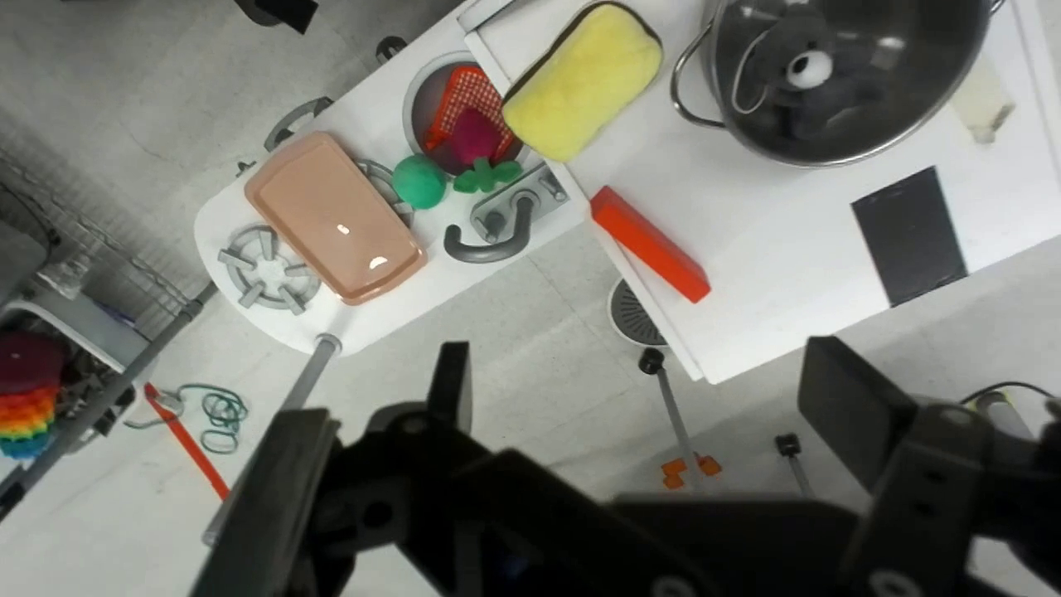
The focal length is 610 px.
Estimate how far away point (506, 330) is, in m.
1.43
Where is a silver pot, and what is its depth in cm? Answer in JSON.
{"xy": [926, 34], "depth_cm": 29.4}
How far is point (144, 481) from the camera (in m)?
1.78
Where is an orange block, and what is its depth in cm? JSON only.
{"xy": [617, 216], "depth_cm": 35.9}
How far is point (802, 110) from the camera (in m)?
0.32
